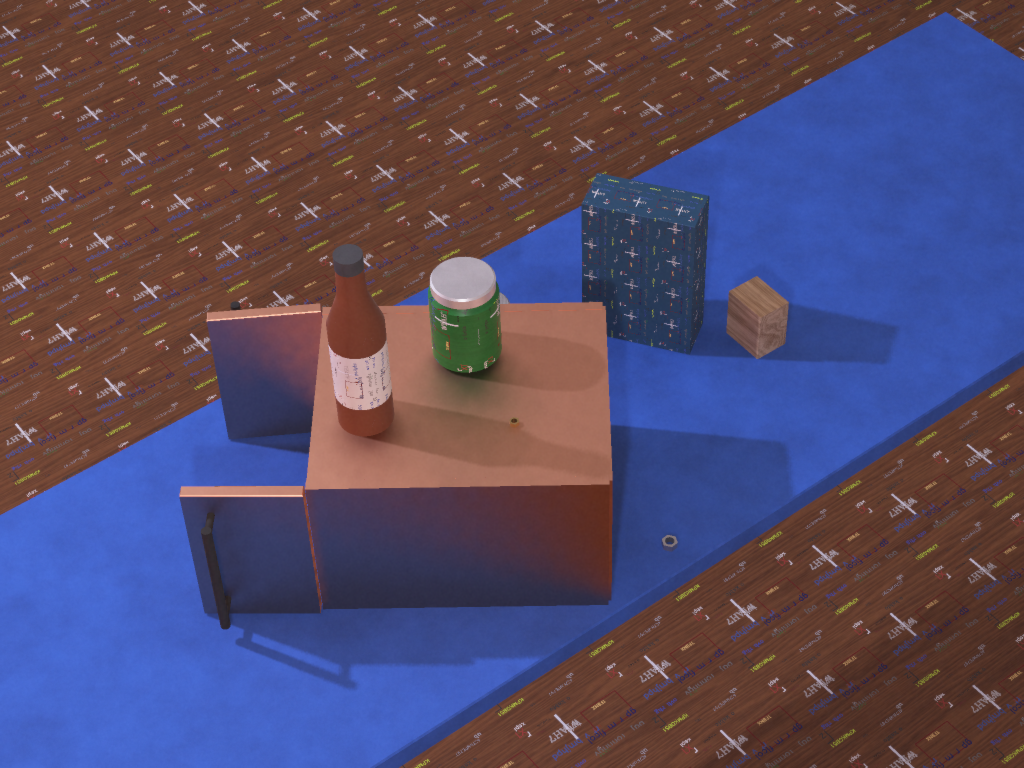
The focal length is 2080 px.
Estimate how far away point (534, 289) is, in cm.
263.0
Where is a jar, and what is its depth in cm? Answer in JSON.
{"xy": [465, 314], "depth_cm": 218.3}
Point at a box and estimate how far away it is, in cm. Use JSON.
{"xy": [645, 260], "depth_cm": 245.4}
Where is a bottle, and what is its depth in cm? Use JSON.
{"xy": [358, 349], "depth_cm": 209.8}
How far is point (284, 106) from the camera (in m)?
4.171
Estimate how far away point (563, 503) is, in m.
2.154
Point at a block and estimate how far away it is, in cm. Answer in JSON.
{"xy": [757, 317], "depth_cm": 248.7}
